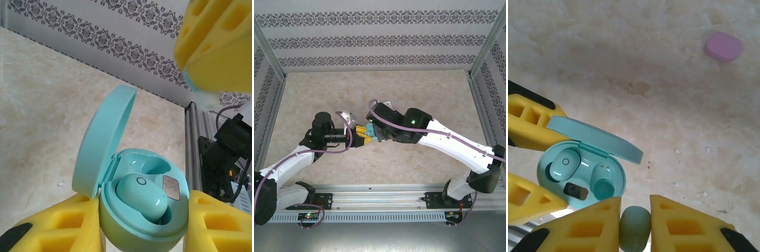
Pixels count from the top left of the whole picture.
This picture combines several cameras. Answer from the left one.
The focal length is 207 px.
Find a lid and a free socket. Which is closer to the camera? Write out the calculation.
Lid: pixel (104, 141), depth: about 6.9 cm
Free socket: pixel (147, 161), depth: about 11.3 cm
Comparison: 6.9 < 11.3
Closer: lid
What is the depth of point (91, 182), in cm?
7.3
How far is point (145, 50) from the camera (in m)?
0.69
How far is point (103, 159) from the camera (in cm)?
7.0
